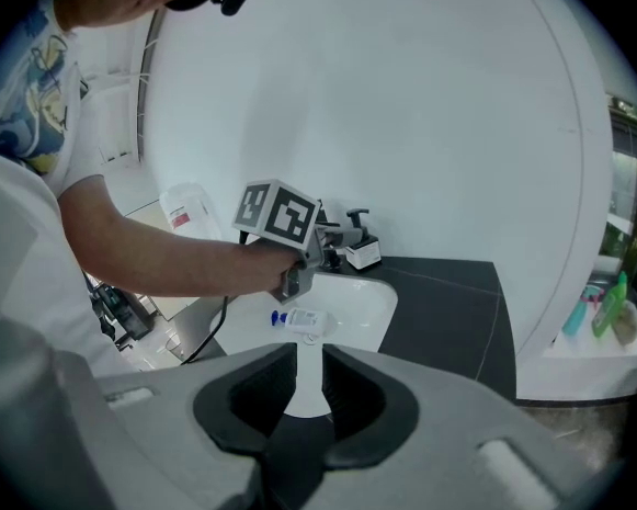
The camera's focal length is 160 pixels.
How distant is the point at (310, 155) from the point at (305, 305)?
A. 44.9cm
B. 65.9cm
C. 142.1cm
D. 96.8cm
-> A. 44.9cm
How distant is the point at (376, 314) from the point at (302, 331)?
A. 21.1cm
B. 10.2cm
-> A. 21.1cm
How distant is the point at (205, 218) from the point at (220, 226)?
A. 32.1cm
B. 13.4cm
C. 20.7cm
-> B. 13.4cm
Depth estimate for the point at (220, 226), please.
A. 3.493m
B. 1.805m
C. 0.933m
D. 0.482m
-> C. 0.933m
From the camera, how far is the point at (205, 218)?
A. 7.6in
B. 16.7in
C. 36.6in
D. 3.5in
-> C. 36.6in
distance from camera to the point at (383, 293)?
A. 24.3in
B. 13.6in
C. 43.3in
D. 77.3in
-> B. 13.6in
